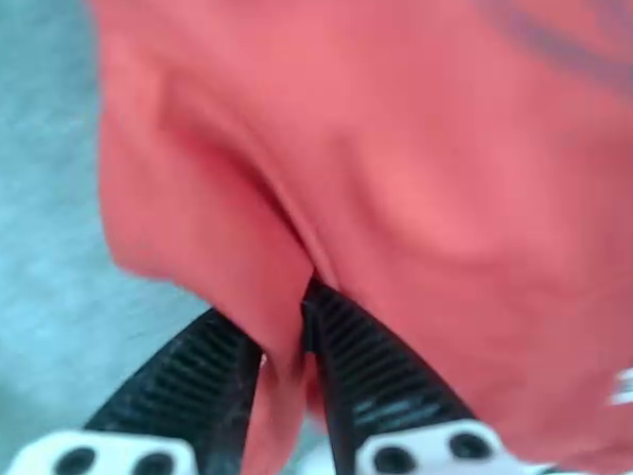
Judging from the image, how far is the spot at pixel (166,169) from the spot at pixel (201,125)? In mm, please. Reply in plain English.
The distance of the spot at pixel (166,169) from the spot at pixel (201,125) is about 16 mm.

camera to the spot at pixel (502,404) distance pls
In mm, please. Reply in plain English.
The distance from the camera to the spot at pixel (502,404) comes out to 160 mm.

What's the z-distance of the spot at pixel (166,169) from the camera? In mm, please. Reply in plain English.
From the lens, the spot at pixel (166,169) is about 134 mm away.

